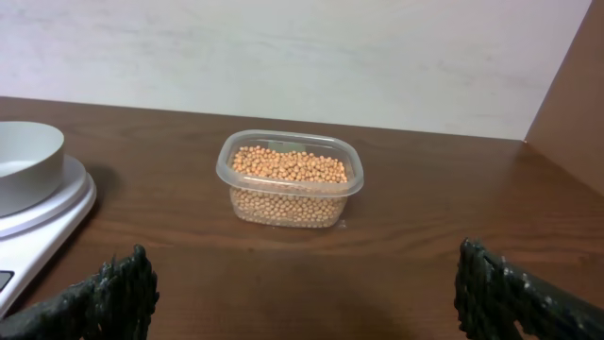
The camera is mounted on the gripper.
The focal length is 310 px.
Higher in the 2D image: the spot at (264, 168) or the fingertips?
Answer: the spot at (264, 168)
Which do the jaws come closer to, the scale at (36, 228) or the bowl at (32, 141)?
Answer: the scale
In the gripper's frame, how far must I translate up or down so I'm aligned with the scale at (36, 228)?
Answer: 95 mm down
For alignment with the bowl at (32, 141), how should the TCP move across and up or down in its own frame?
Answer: 281 mm left; 35 mm down
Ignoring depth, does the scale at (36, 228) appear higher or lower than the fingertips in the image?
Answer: higher
